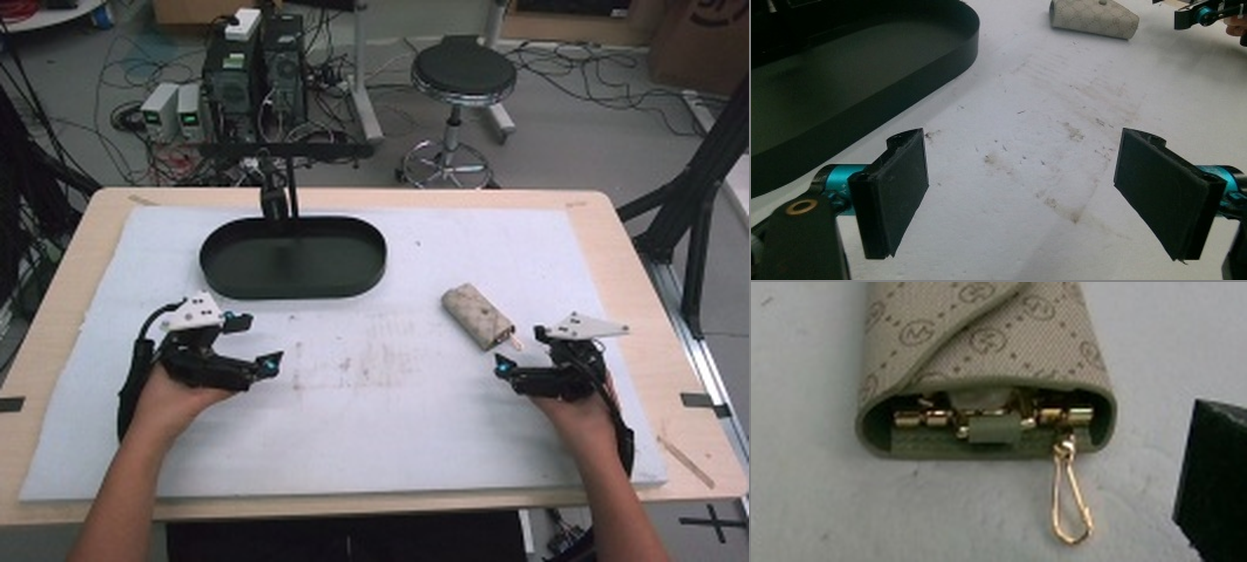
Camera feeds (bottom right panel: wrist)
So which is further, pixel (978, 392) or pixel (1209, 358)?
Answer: Pixel (1209, 358).
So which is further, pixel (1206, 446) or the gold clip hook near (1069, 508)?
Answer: The gold clip hook near (1069, 508).
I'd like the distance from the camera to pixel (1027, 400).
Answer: ~13.8 centimeters.
